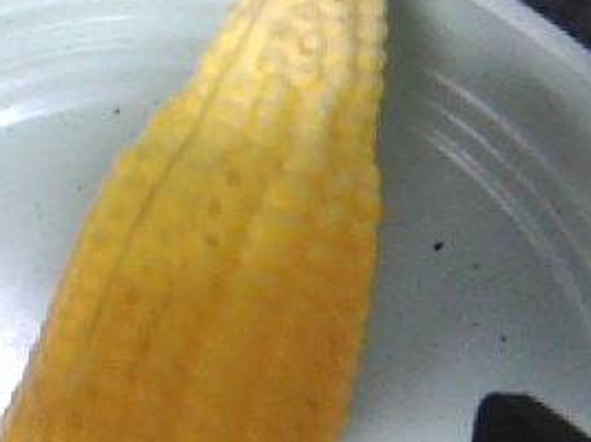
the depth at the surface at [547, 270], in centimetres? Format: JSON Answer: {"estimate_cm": 17.3}
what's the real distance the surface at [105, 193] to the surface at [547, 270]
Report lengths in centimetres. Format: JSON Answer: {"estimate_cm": 6.8}
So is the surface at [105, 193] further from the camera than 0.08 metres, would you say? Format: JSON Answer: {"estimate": true}
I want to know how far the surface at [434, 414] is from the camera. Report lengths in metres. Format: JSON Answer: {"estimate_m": 0.183}
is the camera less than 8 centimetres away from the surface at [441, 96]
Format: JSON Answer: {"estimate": false}
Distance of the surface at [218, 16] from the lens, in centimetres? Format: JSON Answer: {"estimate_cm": 16.3}
